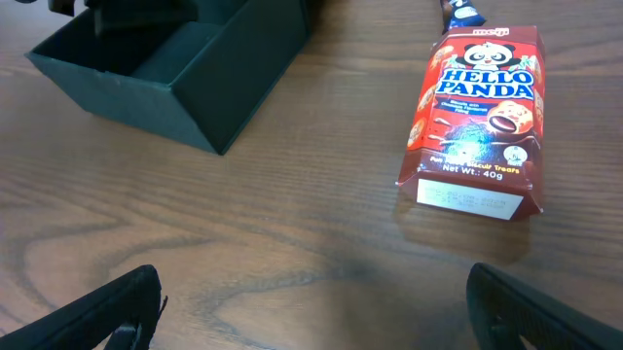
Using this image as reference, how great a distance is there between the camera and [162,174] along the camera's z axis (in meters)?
0.28

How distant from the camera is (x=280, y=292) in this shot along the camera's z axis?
198mm

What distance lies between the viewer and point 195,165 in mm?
275

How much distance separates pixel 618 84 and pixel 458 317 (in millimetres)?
215

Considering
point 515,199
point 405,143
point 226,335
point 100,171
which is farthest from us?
point 100,171

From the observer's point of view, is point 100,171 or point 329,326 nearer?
point 329,326

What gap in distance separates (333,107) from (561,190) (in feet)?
0.57

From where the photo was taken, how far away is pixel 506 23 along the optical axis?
0.962 feet

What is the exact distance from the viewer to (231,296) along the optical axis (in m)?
0.20

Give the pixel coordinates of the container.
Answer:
(175,68)

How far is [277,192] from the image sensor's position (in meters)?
0.24

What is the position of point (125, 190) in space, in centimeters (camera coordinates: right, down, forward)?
(-16.1, 1.4, 27.6)

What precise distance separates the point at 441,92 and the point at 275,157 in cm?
13.2

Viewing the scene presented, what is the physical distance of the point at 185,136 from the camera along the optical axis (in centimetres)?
27.4

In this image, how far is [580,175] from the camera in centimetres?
19.9

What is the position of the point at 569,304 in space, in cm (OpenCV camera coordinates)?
(13.6, 6.8, 16.3)

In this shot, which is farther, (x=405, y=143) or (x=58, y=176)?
(x=58, y=176)

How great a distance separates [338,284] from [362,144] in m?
0.11
